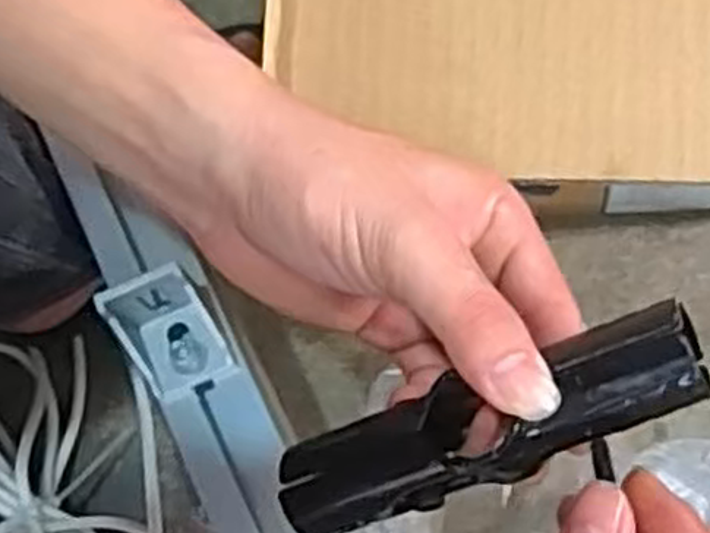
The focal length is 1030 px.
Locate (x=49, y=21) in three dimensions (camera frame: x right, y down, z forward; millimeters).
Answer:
(-82, -67, 314)

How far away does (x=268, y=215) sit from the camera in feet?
0.985

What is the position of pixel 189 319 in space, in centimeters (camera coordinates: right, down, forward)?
(-6.9, 2.4, 46.8)

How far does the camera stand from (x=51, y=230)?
0.494 meters

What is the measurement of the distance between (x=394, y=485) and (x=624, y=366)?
0.078 metres

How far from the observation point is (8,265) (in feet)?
1.601

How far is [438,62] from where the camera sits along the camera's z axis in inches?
14.10

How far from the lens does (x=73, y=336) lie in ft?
2.114

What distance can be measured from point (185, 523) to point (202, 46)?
0.346m

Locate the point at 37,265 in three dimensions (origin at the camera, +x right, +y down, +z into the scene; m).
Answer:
(-0.137, 0.001, 0.495)

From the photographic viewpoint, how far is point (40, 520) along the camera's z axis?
1.837ft

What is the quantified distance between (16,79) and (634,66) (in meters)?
0.190

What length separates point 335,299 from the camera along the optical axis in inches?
13.52

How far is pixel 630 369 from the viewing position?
0.911 feet

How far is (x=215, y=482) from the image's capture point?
45.0 centimetres
